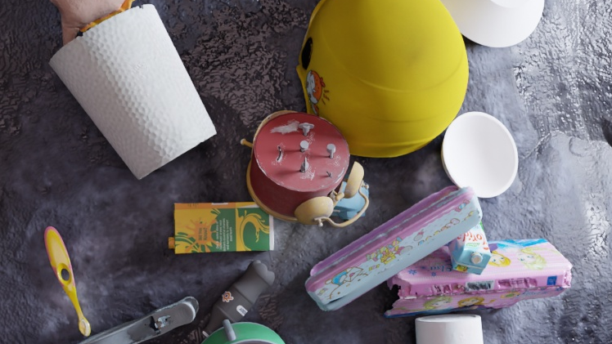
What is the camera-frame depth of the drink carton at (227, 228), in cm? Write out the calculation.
Edge pixels: (169, 238), (273, 236)
Real size parallel to the image plane ≈ 12.4 cm
Apparent size = sqrt((273 - 169)^2 + (238 - 236)^2) = 104 px
Focal length ≈ 750 px
Distance = focal length * real size / apparent size = 750 * 12.4 / 104 = 89.4 cm
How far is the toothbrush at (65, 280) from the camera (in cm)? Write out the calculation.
Edge pixels: (48, 226), (85, 337)
Real size parallel to the image plane ≈ 13.5 cm
Apparent size = sqrt((85 - 48)^2 + (337 - 226)^2) = 117 px
Distance = focal length * real size / apparent size = 750 * 13.5 / 117 = 86.5 cm
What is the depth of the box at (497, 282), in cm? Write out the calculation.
Edge pixels: (387, 283), (571, 268)
Real size parallel to the image plane ≈ 23.1 cm
Apparent size = sqrt((571 - 387)^2 + (283 - 268)^2) = 185 px
Distance = focal length * real size / apparent size = 750 * 23.1 / 185 = 93.6 cm
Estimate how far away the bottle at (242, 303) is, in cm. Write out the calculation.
Edge pixels: (267, 267), (204, 337)
Real size parallel to the image plane ≈ 11.2 cm
Apparent size = sqrt((267 - 204)^2 + (337 - 267)^2) = 94 px
Distance = focal length * real size / apparent size = 750 * 11.2 / 94 = 89.4 cm
